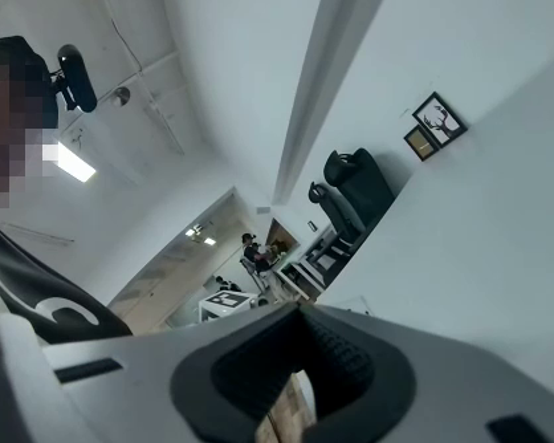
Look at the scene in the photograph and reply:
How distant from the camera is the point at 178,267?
15.215ft

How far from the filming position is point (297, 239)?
9.671 ft

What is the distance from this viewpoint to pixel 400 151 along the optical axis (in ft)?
2.75

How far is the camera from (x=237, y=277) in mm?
4470

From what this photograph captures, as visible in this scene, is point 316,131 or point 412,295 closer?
point 412,295

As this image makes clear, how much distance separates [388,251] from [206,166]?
116.18 inches

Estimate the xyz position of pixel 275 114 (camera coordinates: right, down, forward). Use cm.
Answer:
(-2.7, -67.3, 117.5)

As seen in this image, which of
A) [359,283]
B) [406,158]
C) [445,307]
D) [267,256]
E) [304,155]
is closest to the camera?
[445,307]

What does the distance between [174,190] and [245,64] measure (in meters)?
2.27

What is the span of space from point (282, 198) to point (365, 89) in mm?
1891

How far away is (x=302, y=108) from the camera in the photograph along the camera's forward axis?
106.8 cm

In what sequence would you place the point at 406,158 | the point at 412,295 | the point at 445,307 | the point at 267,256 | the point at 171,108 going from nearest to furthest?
1. the point at 445,307
2. the point at 412,295
3. the point at 406,158
4. the point at 171,108
5. the point at 267,256

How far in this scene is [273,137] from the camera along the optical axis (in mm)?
1396

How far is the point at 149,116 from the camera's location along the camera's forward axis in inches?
81.42

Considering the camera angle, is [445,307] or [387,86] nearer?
[445,307]

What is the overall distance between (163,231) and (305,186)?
204.8cm

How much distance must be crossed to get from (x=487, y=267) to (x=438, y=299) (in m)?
0.08

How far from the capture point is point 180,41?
1.31m

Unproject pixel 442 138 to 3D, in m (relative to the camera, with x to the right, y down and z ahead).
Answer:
(0.661, -0.335, 0.606)

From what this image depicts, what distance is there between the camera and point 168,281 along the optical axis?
462.3 centimetres

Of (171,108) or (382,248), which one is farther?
(171,108)

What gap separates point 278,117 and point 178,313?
494.0cm

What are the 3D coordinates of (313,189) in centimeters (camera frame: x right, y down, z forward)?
(29.6, -26.7, 160.8)
